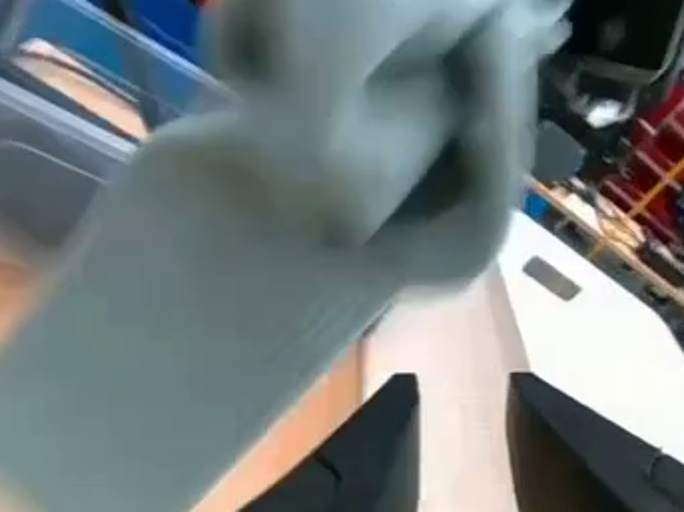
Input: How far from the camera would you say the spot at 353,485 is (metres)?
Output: 0.066
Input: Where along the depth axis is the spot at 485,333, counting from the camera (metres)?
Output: 0.493
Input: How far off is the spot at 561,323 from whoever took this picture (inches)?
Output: 28.7
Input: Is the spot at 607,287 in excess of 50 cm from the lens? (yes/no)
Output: Yes
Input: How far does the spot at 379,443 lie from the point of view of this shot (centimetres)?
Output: 7.6
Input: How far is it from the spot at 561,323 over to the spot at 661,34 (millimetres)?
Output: 565
